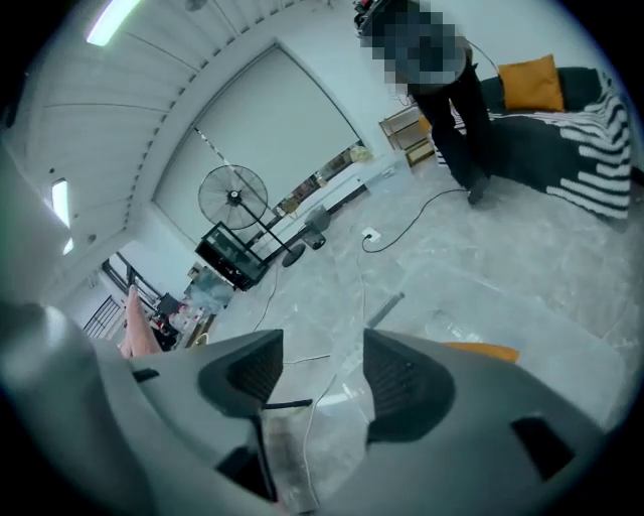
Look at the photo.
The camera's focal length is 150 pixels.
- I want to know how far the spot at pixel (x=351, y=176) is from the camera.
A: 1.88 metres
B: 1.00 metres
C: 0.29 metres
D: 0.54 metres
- A
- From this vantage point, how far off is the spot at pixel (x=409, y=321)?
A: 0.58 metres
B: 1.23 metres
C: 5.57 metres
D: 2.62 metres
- A
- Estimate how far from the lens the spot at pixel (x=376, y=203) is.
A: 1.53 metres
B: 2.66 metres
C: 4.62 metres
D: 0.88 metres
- A
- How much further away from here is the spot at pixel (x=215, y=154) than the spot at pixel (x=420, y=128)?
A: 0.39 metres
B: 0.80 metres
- A
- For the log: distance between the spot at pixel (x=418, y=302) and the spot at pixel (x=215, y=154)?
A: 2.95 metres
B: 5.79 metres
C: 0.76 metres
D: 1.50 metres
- A
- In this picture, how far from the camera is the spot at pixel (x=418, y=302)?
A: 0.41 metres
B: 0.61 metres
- B
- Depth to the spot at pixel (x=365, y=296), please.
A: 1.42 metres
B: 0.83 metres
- B
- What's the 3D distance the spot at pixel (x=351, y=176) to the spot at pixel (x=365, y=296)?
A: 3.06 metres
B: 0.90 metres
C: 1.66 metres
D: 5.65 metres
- C
